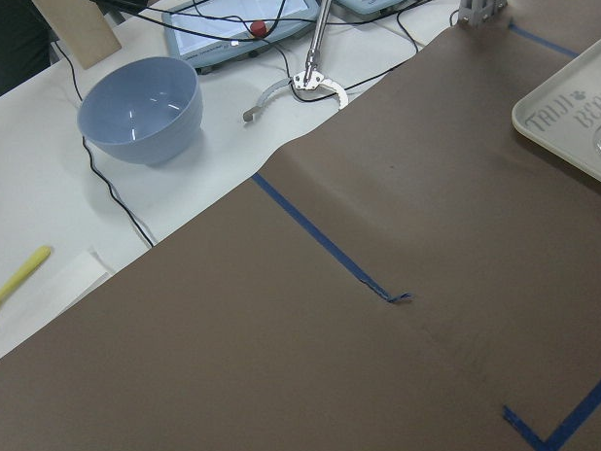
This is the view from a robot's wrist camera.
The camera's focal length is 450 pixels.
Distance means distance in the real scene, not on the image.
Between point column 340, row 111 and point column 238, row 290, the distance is 268 millimetres.
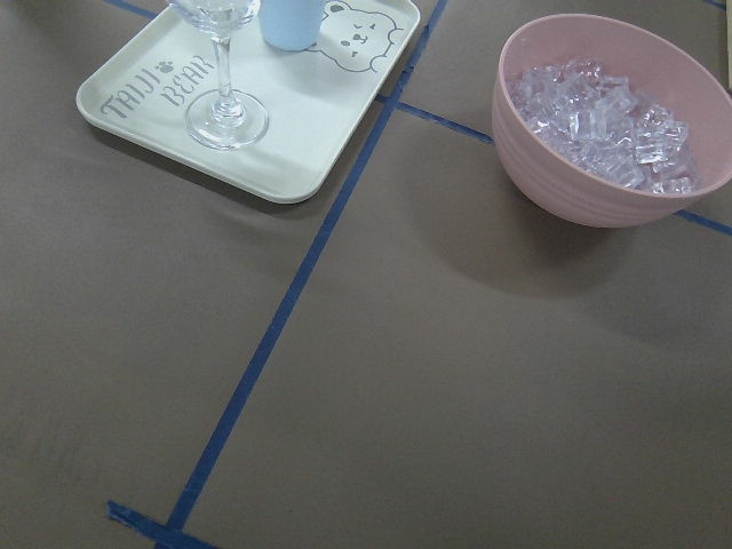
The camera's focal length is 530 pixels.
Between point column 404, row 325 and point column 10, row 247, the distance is 287 millimetres.
